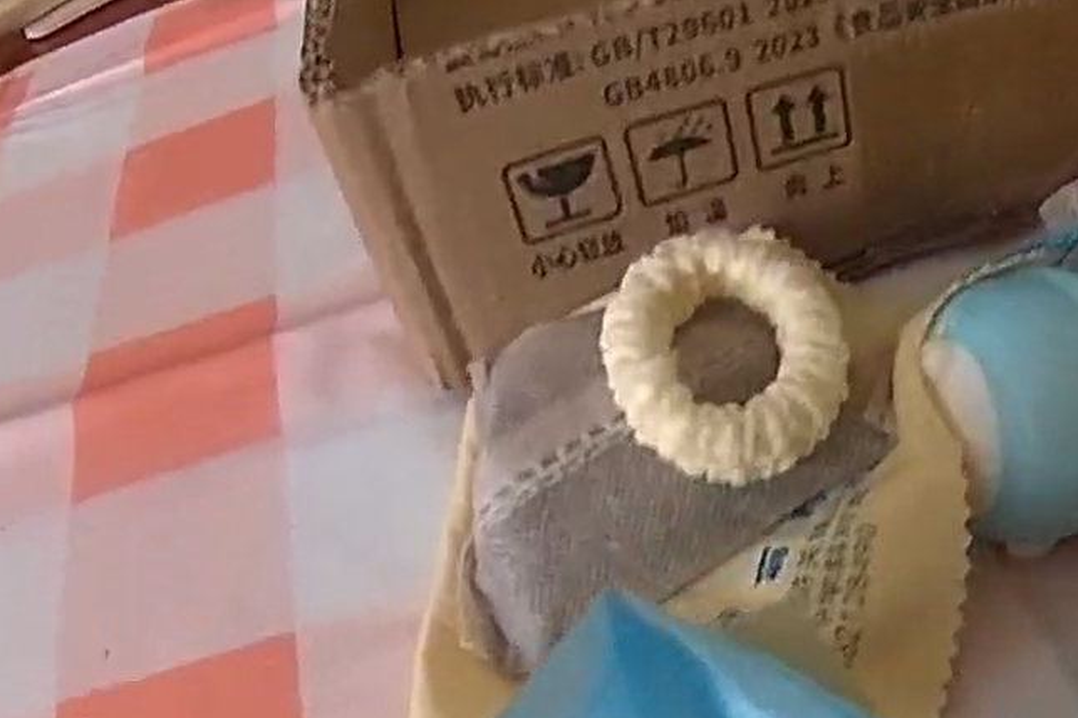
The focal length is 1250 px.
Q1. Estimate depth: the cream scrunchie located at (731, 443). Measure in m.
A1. 0.203

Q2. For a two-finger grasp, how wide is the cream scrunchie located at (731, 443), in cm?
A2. 4.1

